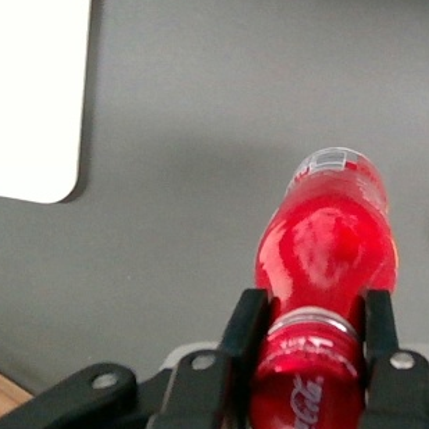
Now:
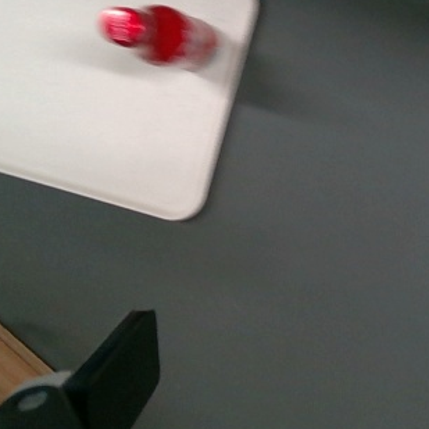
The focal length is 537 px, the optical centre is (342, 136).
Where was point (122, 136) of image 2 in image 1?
out of view
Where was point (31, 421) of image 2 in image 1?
on the gripper
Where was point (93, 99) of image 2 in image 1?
out of view
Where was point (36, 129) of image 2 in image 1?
out of view
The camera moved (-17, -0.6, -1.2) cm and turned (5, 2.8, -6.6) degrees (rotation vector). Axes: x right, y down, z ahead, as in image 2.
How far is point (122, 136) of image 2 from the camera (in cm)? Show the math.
Same point in image 1: out of view, so can't triangulate
Depth ≈ 56.2 cm
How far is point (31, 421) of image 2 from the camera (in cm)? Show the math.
Same point in image 1: it moves with the camera, so can't triangulate
Depth ≈ 9.2 cm
